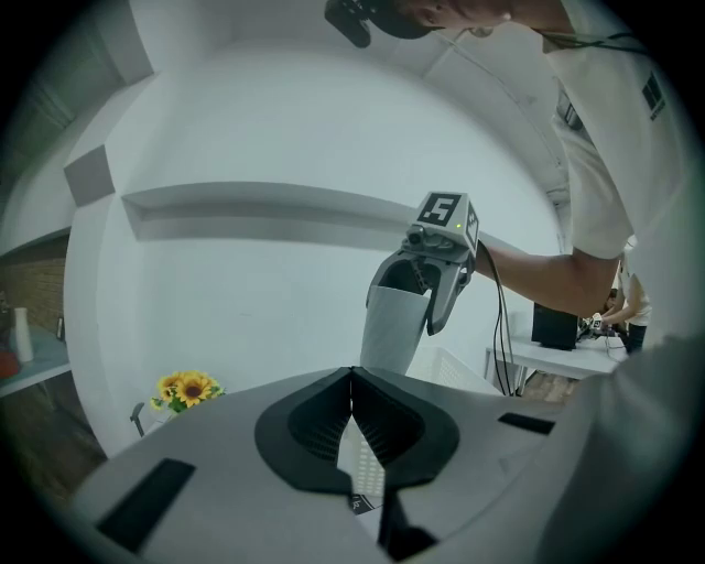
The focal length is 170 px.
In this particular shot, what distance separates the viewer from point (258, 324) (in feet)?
1.885

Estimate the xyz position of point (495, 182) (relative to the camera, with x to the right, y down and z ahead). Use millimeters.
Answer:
(1046, -725, 878)

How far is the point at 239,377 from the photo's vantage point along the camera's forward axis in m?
0.537

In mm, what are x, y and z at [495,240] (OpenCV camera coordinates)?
(900, -257, 838)

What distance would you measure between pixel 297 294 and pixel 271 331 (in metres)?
0.175

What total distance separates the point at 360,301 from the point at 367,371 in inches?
23.45

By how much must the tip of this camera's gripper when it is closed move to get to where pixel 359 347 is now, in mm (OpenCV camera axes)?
(26, 231, 574)

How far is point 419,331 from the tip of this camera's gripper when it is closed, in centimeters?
9.9

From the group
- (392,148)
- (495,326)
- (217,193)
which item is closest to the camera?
(217,193)

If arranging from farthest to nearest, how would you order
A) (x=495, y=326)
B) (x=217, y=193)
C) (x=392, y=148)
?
(x=495, y=326), (x=392, y=148), (x=217, y=193)

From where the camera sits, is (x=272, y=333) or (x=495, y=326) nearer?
(x=272, y=333)

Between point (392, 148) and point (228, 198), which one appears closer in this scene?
point (228, 198)

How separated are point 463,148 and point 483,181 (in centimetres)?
25.8

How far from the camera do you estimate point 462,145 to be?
31.35 inches

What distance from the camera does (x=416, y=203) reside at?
2.043 feet

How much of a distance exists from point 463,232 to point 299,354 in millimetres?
658

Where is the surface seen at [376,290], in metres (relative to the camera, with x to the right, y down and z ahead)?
(0.028, 0.010, 0.189)

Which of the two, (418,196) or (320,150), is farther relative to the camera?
(418,196)

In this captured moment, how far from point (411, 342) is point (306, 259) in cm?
54.3

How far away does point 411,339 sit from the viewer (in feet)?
0.581

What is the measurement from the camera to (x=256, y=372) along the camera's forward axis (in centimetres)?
55.9

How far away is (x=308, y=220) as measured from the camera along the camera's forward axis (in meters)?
0.644

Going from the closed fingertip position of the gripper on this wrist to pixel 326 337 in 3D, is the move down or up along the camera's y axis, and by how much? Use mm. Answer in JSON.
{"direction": "down", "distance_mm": 174}

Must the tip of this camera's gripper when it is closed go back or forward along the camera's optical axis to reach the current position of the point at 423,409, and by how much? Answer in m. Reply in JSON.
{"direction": "back", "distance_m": 0.057}

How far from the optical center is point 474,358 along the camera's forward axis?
952mm

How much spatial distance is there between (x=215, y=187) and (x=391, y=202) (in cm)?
64.6

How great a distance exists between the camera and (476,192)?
775 millimetres
